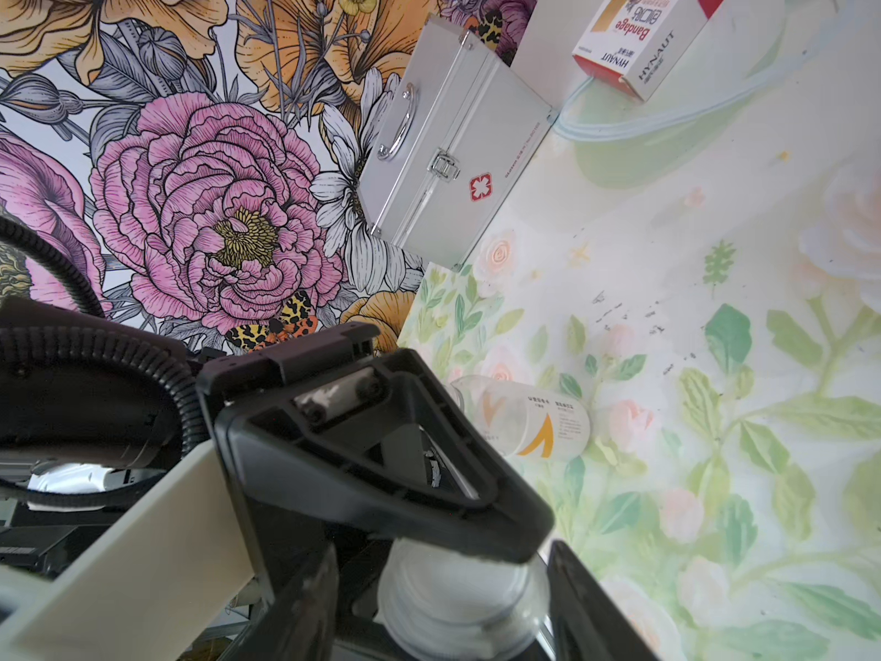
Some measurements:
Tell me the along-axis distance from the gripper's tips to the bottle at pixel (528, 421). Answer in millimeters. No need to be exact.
195
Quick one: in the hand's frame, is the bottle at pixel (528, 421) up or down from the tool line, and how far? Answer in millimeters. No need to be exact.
108 down
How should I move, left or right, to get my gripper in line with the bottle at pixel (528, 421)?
right
